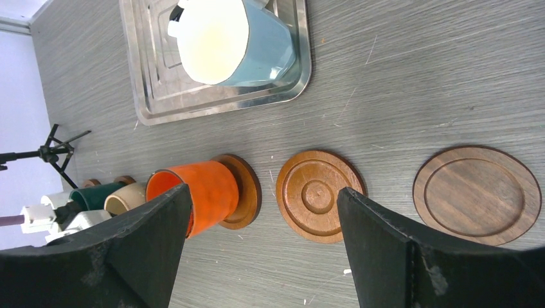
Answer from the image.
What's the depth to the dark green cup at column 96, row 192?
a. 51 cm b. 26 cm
a

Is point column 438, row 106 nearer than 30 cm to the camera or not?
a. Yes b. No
a

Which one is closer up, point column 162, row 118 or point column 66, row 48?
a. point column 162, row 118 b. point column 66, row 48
a

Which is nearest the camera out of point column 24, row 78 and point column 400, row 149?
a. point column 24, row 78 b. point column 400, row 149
b

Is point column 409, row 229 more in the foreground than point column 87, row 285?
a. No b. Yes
a

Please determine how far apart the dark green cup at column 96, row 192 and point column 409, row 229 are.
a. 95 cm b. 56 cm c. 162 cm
b

